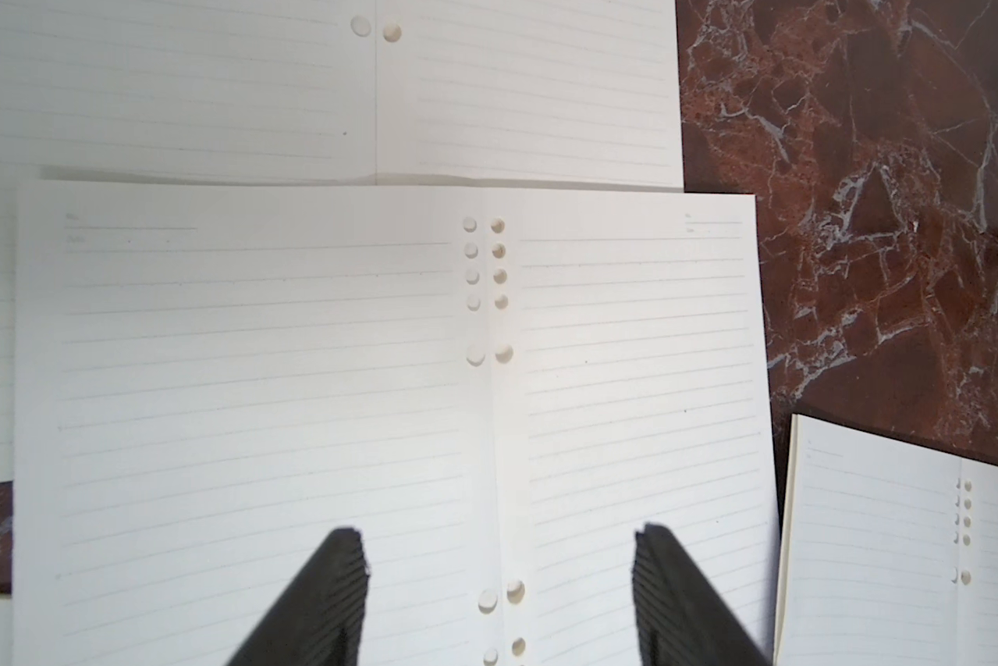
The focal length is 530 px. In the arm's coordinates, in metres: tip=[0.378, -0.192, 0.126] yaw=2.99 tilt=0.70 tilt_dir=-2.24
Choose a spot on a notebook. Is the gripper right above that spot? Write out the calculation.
Notebook: at (464, 371)
Where the gripper would land: (387, 438)
Gap right in the picture ~ 0.030 m
Gap up in the picture ~ 0.023 m
Picture right, in the arm's axes = (cos(yaw), sin(yaw)) = (cos(2.99), sin(2.99)) = (-0.989, 0.151)
Picture up, in the arm's axes = (-sin(yaw), cos(yaw)) = (-0.151, -0.989)
Move = gap right * picture right + gap up * picture up = 0.030 * (-0.989, 0.151) + 0.023 * (-0.151, -0.989) = (-0.033, -0.018) m
Target = tip + move = (0.378, -0.192) + (-0.033, -0.018) = (0.345, -0.210) m
Distance to move = sqrt((-0.033)**2 + (-0.018)**2) = 0.038 m
Lined up (within 0.02 m)? 0.038 >= 0.02, so no
